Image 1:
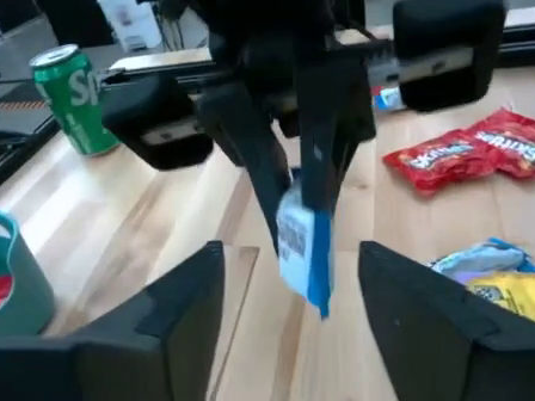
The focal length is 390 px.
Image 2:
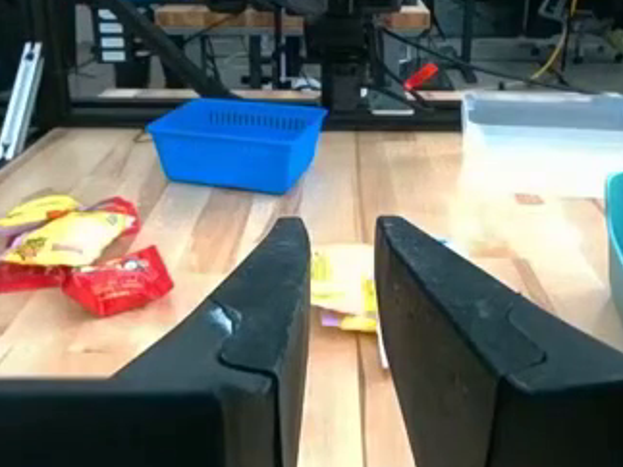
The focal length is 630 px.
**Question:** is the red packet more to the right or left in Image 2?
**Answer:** Left

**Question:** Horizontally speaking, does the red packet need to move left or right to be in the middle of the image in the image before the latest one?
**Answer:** Left

